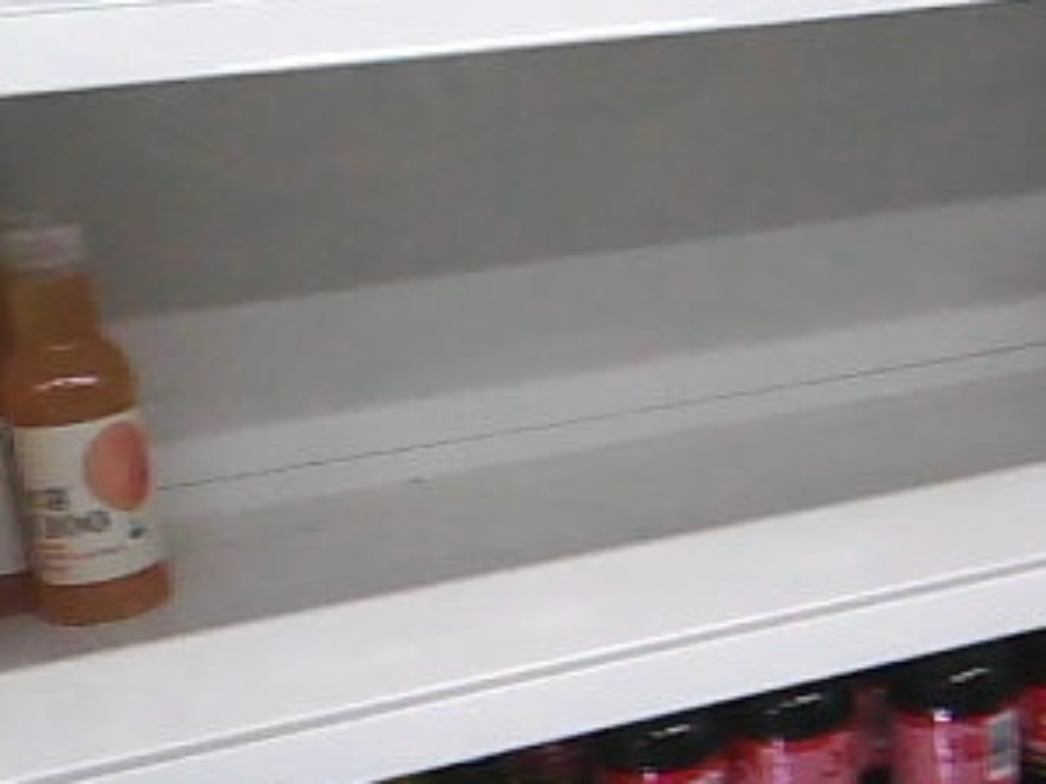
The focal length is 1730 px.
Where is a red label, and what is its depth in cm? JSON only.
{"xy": [949, 761], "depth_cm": 97.9}
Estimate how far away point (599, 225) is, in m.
1.08
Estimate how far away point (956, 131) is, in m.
1.15
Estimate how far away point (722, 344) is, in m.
1.13
